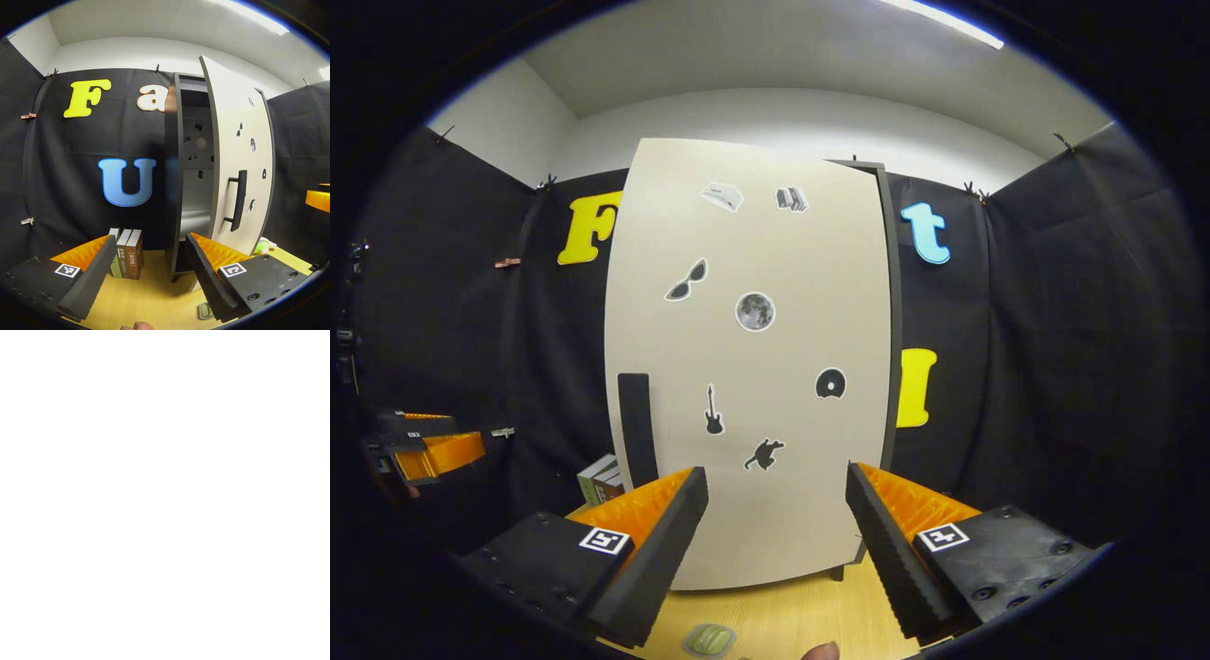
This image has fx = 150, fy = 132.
In this image, the depth of the surface at (84, 105) is roughly 0.71 metres.
In this image, the depth of the surface at (50, 94) is roughly 0.62 metres.
In this image, the depth of the surface at (115, 201) is roughly 0.77 metres.
In this image, the depth of the surface at (170, 258) is roughly 0.46 metres.
In this image, the depth of the surface at (173, 137) is roughly 0.48 metres.
In this image, the depth of the surface at (30, 159) is roughly 0.57 metres.
In this image, the depth of the surface at (134, 228) is roughly 0.79 metres.
